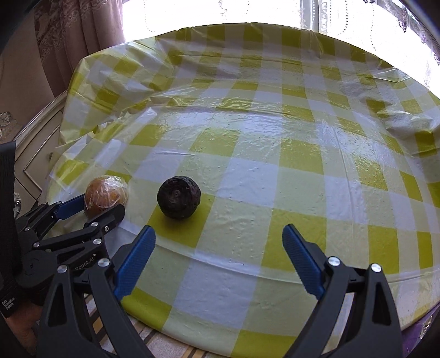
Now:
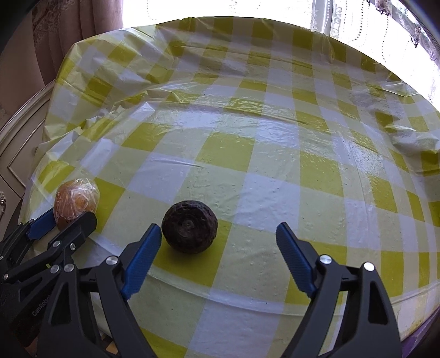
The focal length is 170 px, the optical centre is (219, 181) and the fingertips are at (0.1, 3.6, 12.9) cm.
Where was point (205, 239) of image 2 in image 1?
[189, 203]
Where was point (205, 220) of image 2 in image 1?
[188, 189]
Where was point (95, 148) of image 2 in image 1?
[107, 147]
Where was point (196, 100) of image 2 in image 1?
[193, 103]
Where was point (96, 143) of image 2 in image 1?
[107, 143]
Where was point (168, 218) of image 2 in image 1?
[161, 189]
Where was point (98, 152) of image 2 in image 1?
[109, 150]
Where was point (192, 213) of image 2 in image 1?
[180, 184]
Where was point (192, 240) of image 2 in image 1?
[179, 205]
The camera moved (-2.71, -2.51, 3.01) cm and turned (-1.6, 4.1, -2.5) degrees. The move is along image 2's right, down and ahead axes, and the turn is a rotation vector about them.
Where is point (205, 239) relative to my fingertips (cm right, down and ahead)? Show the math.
Same point in image 1: (189, 203)
Lens distortion: small
Without the rotation = (189, 203) rotated by (1.6, -4.1, 2.5) degrees = (176, 197)
Disparity in y = 197 - 239 = -42 px
Pixels from centre = 197 - 181 = 16 px
Depth = (focal length × move down - pixels from centre × move ahead) / disparity = (170 × (-2.51) - 16 × 3.01) / (-42) = (-426.7 - 48.16) / (-42) = -474.86 / (-42) = 11.3 cm
Right of the camera ≈ -1.0 cm
Down from the camera ≈ 4.0 cm
Offset = (right, down, depth) - fingertips = (-1.0, 4.0, 11.3) - (0.1, 3.6, 12.9) = (-1.1, 0.4, -1.6) cm
Would the fingertips close on that exact spot? yes
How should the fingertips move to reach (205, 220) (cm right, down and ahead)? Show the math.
Same point in image 1: (188, 189)
Lens distortion: small
Without the rotation = (188, 189) rotated by (1.6, -4.1, 2.5) degrees = (175, 183)
Disparity in y = 183 - 220 = -37 px
Pixels from centre = 183 - 181 = 2 px
Depth = (focal length × move down - pixels from centre × move ahead) / disparity = (170 × (-2.51) - 2 × 3.01) / (-37) = (-426.7 - 6.02) / (-37) = -432.72 / (-37) = 11.7 cm
Right of the camera = (x - centre x) × depth / focal length = (205 - 219) × 11.7 / 170 = -1.0 cm
Down from the camera = (y - centre y) × depth / focal length = (220 - 181) × 11.7 / 170 = 2.7 cm
Offset = (right, down, depth) - fingertips = (-1.0, 2.7, 11.7) - (0.1, 3.6, 12.9) = (-1.1, -0.9, -1.2) cm
Would the fingertips close on that exact spot? maybe
